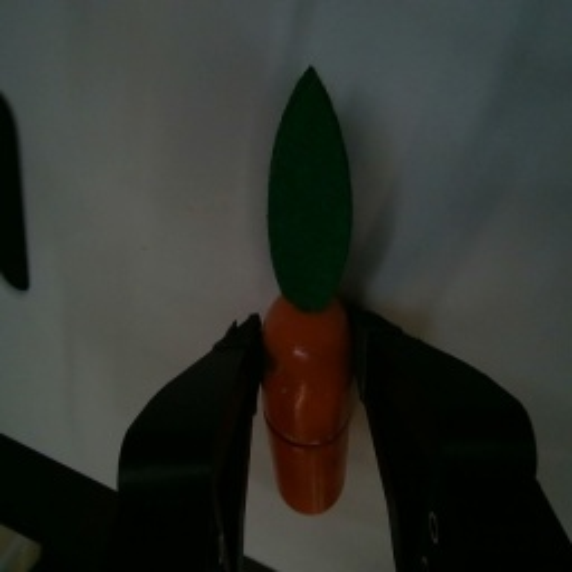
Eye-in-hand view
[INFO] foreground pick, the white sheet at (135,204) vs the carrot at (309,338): the carrot
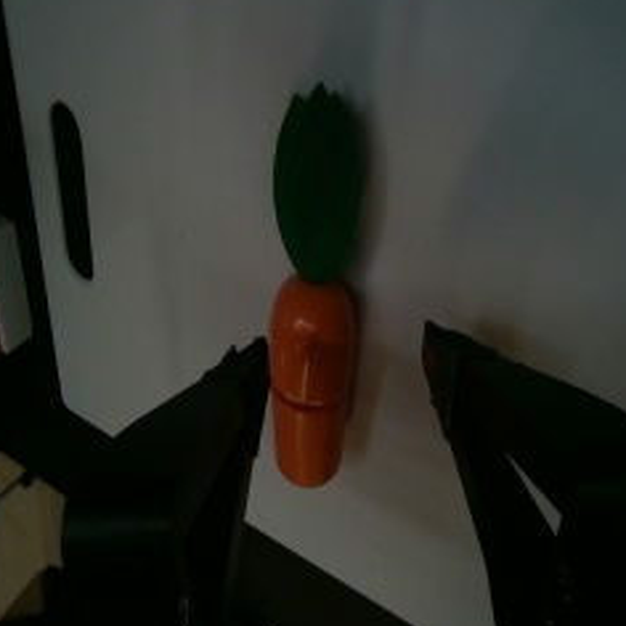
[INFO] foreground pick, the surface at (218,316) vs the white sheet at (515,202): the white sheet at (515,202)
